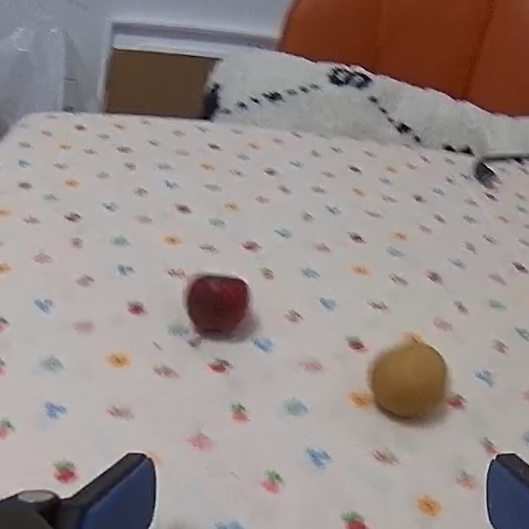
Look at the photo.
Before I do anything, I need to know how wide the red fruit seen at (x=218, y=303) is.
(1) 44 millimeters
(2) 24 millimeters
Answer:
2
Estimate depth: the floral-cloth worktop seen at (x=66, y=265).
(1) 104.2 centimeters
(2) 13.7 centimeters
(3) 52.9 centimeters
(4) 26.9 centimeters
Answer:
4
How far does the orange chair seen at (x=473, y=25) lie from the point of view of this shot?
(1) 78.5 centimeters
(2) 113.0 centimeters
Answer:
1
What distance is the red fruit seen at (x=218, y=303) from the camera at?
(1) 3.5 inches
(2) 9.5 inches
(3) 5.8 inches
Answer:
2
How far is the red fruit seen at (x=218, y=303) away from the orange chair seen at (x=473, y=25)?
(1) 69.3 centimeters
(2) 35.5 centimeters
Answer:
1
